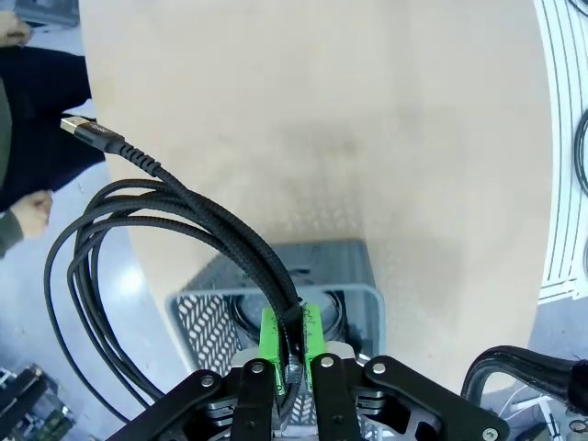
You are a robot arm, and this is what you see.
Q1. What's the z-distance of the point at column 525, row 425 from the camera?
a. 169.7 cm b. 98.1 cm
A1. a.

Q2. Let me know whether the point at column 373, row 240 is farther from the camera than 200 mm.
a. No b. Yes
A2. b.

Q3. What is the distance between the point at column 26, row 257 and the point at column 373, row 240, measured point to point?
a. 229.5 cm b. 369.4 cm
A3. a.

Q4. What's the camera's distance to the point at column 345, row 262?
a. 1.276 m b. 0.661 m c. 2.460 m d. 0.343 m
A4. d.

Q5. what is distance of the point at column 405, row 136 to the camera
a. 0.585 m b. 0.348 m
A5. b.

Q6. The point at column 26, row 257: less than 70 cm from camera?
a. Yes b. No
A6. b.

